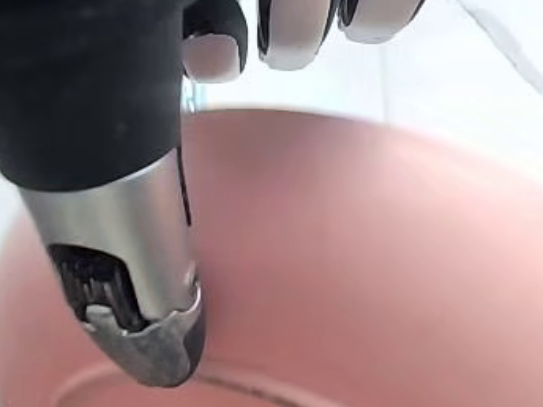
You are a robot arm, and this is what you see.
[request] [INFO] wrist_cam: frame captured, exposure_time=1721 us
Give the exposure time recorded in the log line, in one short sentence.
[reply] The exposure time recorded is 1721 us.
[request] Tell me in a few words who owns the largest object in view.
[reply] Can't tell from the photo.
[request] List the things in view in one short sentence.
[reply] I can see a large pink round container, a black and silver gripper finger, three black fingers with pale tips, and a white surface with grey marks.
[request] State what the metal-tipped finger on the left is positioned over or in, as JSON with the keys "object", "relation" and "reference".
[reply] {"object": "metal-tipped finger", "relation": "over or in", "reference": "pink round container"}
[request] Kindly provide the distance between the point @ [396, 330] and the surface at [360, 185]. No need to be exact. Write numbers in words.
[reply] Twenty-six millimetres.
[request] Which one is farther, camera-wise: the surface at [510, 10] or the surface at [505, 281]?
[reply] The surface at [510, 10].
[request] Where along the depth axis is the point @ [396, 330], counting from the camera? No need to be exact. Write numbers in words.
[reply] Eighty-seven millimetres.
